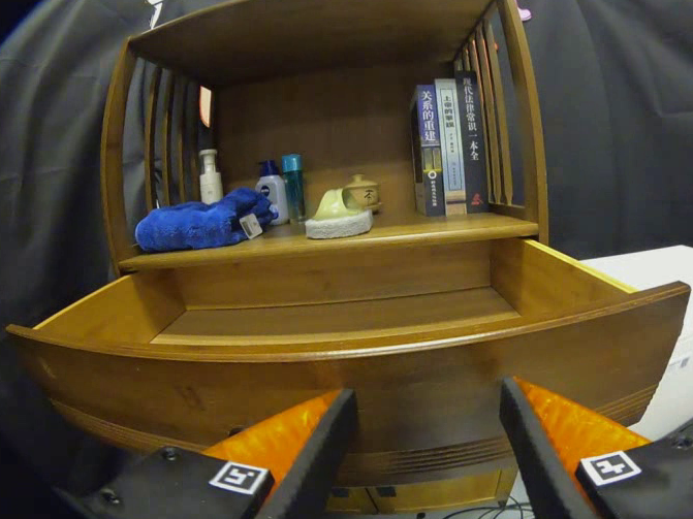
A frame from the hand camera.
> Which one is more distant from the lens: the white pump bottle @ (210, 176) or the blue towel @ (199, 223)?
white pump bottle
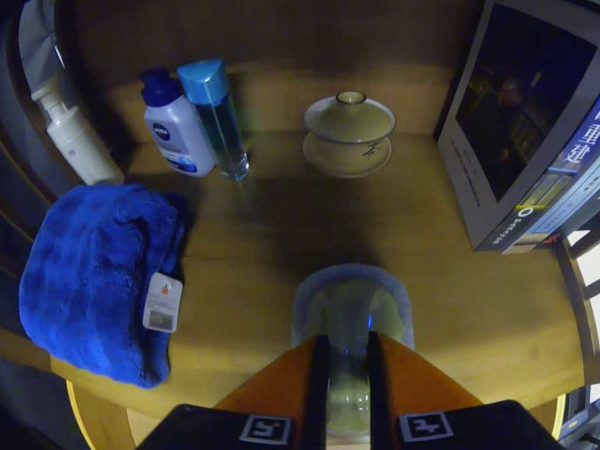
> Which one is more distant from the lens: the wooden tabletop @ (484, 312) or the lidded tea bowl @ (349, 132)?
lidded tea bowl
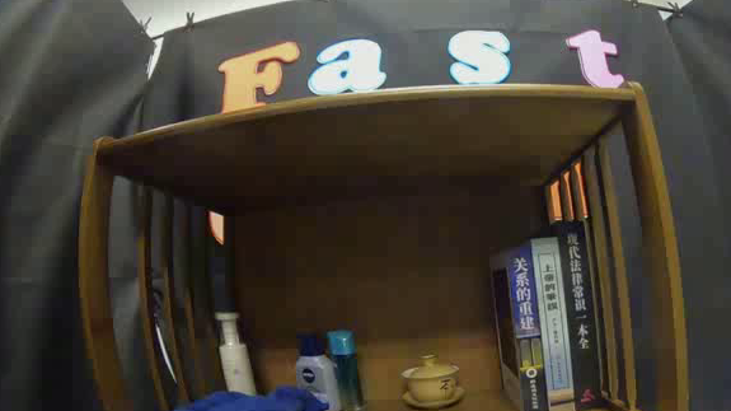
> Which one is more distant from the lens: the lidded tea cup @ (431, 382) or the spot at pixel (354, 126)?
lidded tea cup @ (431, 382)
